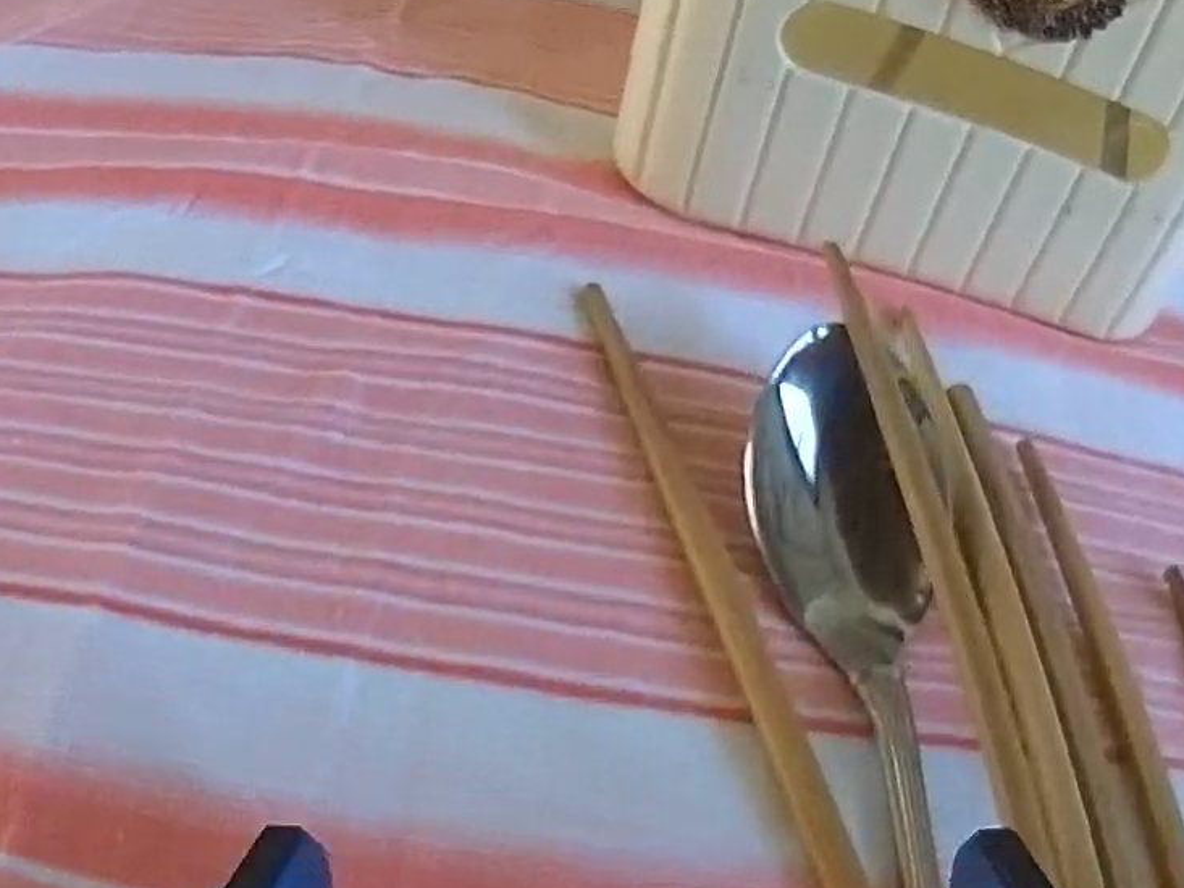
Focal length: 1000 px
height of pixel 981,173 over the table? approx. 1.3 inches
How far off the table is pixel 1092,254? approx. 0.9 inches
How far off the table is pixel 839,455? approx. 0.7 inches
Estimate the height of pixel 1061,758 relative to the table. approx. 0.0 inches
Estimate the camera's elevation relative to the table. approx. 5.3 inches
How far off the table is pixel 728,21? approx. 2.0 inches
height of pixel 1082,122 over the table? approx. 2.2 inches
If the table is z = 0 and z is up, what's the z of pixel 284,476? approx. 0.0 inches
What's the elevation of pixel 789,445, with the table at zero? approx. 0.6 inches
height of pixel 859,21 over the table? approx. 2.4 inches
